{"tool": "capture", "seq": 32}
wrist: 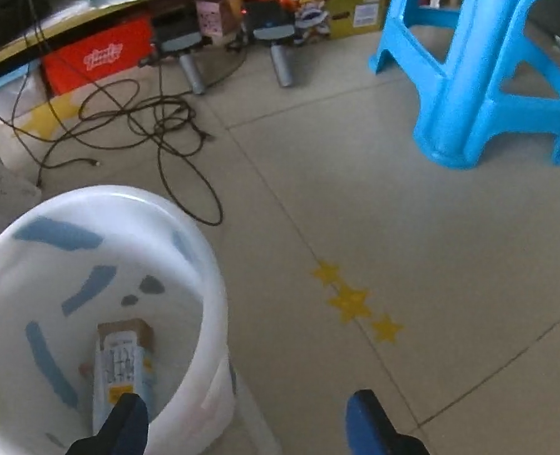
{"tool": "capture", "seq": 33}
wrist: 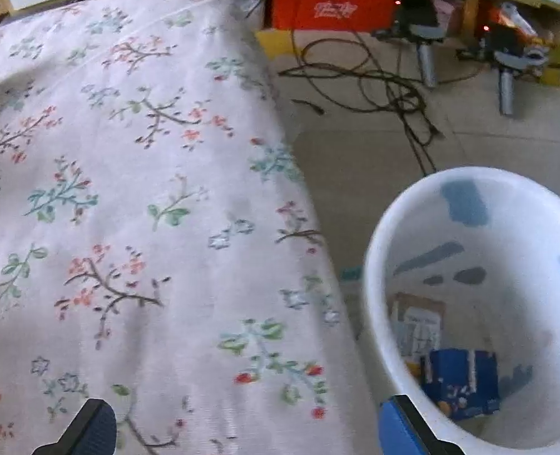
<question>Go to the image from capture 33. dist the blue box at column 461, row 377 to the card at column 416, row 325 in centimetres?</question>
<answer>My estimate is 6.3 cm.</answer>
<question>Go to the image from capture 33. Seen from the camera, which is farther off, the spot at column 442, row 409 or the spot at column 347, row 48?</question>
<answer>The spot at column 347, row 48 is further.</answer>
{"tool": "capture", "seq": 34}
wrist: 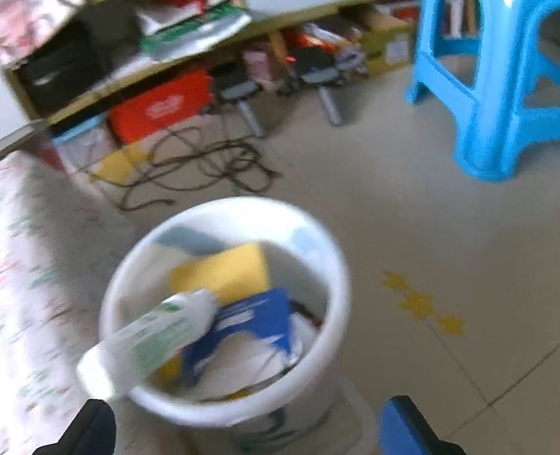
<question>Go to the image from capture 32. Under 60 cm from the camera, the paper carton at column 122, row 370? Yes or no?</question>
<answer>yes</answer>
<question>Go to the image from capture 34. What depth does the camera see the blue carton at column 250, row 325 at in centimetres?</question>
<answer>Maybe 28.8 cm.</answer>
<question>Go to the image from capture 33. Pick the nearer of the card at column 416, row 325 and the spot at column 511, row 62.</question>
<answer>Going with the card at column 416, row 325.</answer>
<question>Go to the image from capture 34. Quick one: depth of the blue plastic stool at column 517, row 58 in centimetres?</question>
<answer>The camera is 55.9 cm from the blue plastic stool at column 517, row 58.</answer>
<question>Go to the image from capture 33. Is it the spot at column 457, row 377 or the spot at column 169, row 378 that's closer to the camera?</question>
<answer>The spot at column 169, row 378, I think.</answer>
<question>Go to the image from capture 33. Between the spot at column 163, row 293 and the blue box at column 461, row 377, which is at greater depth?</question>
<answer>The blue box at column 461, row 377 is more distant.</answer>
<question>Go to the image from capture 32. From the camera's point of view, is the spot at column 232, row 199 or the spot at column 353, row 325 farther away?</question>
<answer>The spot at column 232, row 199, by depth.</answer>
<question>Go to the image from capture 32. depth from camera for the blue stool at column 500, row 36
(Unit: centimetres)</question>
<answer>The camera is 48.3 cm from the blue stool at column 500, row 36.</answer>
